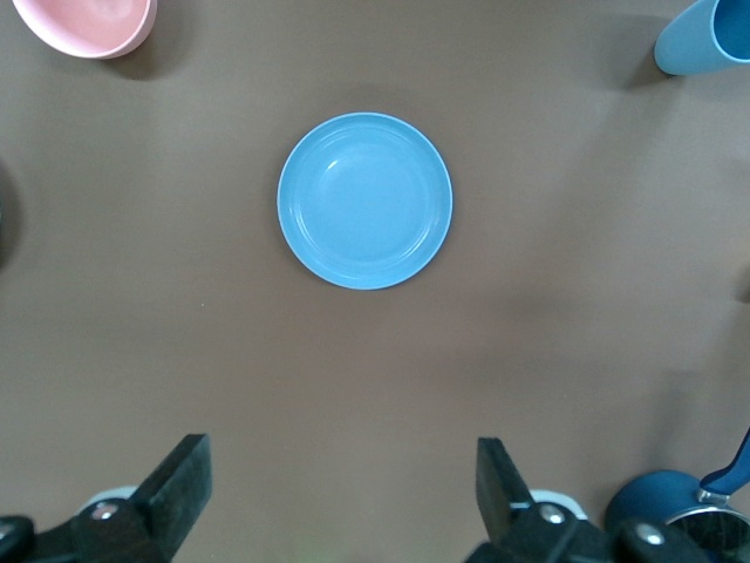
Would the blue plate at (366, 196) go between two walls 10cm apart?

No

